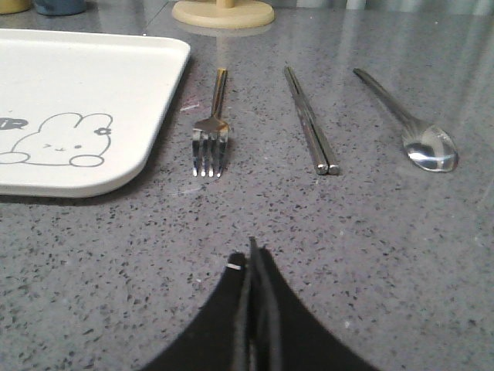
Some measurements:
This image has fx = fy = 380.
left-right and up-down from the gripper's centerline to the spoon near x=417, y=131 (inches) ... 4.8 right, then 0.1 up
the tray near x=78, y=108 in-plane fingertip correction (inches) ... 5.2 left, then 0.6 up
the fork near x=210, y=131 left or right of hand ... left
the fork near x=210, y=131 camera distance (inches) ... 9.4
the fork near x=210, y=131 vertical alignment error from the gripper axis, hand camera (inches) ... 0.5 up
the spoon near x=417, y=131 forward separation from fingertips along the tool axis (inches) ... 7.0
